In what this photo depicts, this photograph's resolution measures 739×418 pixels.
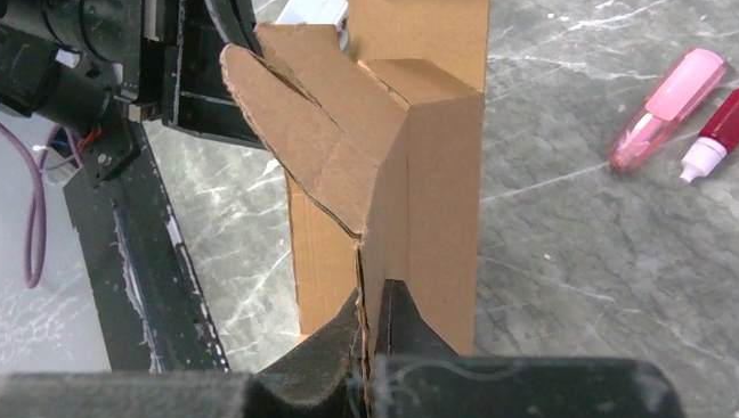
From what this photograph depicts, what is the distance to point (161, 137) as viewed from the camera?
0.539 meters

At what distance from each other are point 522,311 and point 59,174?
0.559 m

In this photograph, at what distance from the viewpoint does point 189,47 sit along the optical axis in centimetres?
28.4

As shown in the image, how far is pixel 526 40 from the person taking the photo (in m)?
0.360

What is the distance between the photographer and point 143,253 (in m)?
0.492

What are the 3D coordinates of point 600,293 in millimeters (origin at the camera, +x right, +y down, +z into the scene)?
(137, 50, 283)

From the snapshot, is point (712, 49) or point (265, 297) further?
point (265, 297)

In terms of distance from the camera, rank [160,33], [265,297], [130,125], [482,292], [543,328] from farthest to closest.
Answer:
[130,125] → [265,297] → [482,292] → [543,328] → [160,33]

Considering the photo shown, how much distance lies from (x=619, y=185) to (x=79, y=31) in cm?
32.7

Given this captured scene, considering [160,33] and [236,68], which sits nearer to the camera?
[236,68]

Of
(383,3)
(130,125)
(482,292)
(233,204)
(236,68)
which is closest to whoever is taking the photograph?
(236,68)

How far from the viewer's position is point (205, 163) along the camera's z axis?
49.0 cm

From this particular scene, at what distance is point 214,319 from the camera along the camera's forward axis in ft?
1.391

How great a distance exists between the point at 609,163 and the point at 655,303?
90 millimetres

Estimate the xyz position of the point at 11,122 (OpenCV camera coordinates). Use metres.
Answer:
(-0.483, -0.116, 0.705)

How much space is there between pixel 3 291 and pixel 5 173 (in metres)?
0.173

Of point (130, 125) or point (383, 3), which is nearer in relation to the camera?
point (383, 3)

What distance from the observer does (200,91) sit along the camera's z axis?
0.977 feet

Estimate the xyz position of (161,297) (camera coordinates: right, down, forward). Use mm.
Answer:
(-190, 82, 462)

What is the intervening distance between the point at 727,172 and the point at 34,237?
671 mm

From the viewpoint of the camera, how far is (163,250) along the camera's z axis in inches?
18.91

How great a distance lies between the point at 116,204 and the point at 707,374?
21.12 inches

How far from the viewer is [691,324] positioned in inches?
10.06
